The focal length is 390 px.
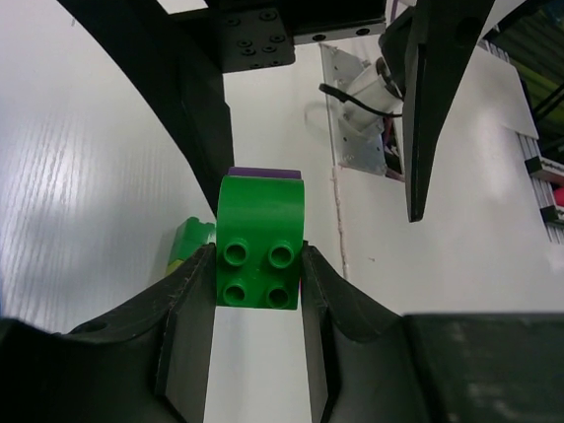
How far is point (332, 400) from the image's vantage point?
7.1 cm

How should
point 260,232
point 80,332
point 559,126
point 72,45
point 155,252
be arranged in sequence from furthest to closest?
point 559,126 → point 72,45 → point 155,252 → point 260,232 → point 80,332

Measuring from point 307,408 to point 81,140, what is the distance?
1.074ft

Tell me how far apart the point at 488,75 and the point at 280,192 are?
882 mm

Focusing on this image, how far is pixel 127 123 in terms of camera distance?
0.372 metres

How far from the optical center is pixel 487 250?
0.612 meters

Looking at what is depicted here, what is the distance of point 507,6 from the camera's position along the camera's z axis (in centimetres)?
37.8

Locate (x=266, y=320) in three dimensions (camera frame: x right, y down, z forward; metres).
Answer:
(-0.015, 0.107, 0.380)

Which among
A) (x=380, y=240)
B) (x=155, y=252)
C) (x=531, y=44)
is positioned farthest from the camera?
(x=531, y=44)

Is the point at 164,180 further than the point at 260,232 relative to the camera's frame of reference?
Yes

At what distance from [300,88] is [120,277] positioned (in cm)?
33.5

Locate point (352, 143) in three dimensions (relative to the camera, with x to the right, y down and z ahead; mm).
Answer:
(96, -93, 528)

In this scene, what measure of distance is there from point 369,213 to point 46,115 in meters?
0.372

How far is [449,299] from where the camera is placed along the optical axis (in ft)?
1.720

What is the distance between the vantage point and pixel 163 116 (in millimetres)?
149

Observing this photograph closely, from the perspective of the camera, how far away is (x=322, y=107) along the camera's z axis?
20.76 inches

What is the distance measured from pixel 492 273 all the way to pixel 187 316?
0.615m

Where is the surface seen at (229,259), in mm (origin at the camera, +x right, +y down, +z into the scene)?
(-19, 17, 138)

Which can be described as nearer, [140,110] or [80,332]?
[80,332]

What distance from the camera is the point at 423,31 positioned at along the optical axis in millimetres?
120

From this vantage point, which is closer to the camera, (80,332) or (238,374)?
(80,332)

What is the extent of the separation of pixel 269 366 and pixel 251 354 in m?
0.021

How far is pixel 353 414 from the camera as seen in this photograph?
0.063 meters
